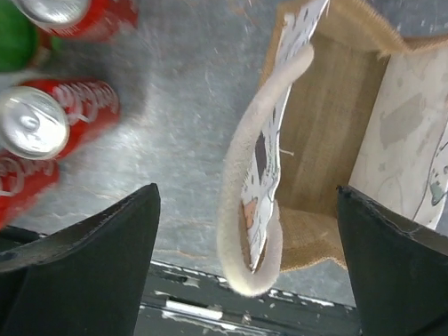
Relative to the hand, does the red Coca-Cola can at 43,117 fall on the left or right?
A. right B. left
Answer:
B
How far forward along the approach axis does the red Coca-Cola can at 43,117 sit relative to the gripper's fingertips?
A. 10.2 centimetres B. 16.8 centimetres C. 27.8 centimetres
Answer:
A
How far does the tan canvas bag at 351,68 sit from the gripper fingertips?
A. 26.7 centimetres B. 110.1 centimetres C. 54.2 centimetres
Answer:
A
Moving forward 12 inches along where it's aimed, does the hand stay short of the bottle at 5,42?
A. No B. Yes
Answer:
A
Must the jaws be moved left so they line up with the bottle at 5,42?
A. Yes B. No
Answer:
A
